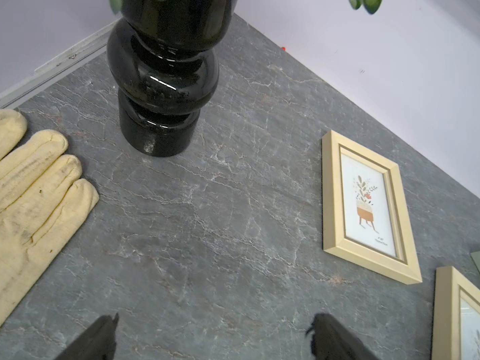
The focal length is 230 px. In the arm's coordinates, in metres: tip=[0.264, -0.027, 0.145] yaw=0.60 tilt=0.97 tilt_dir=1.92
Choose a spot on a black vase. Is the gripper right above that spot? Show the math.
Black vase: pixel (163, 63)
Spot straight below the gripper: (159, 322)
Offset right in the image ≈ -0.030 m
Offset up in the image ≈ 0.183 m
Image right, in the arm's axes = (cos(yaw), sin(yaw)) = (cos(0.60), sin(0.60)) = (0.825, 0.565)
Image up, in the arm's axes = (-sin(yaw), cos(yaw)) = (-0.565, 0.825)
Move = offset right * image right + offset up * image up = -0.030 * (0.825, 0.565) + 0.183 * (-0.565, 0.825) = (-0.128, 0.134) m
Target = tip + move = (0.264, -0.027) + (-0.128, 0.134) = (0.136, 0.107) m
Length of the move = sqrt((-0.128)^2 + 0.134^2) = 0.185 m
Lined up (within 0.02 m)? 0.185 >= 0.02, so no
